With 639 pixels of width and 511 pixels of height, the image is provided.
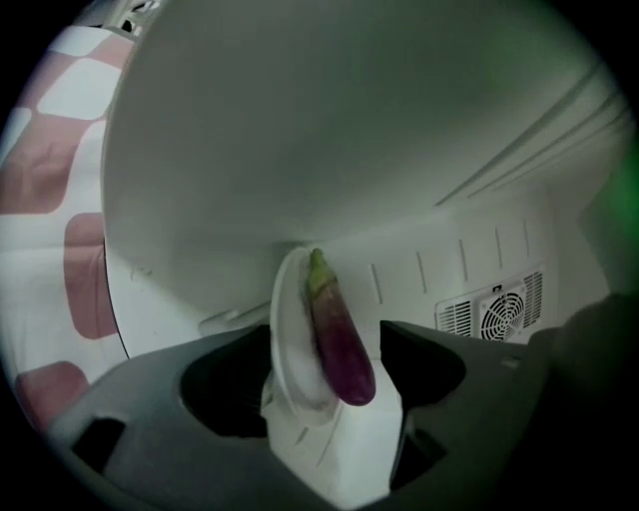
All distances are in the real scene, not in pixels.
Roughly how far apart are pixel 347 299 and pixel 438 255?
150 mm

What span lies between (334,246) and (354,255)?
0.033m

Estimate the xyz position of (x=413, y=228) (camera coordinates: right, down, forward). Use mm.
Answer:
(128, -36, 191)

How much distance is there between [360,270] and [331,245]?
5.9 centimetres

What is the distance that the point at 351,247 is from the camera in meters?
0.223

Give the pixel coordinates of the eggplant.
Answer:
[341, 343]

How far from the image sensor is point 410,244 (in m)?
0.195

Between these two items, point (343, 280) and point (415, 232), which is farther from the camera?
point (343, 280)

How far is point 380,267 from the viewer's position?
21.1cm

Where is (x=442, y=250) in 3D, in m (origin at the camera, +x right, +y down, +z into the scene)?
(0.169, -0.006, 0.179)

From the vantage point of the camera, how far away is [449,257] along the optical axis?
0.578ft

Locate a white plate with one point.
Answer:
(291, 320)

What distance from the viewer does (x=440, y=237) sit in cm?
17.9

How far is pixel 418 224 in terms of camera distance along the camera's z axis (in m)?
0.188

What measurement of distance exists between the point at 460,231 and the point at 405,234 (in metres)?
0.082

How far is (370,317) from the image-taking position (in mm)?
219

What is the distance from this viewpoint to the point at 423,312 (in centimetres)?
19.2
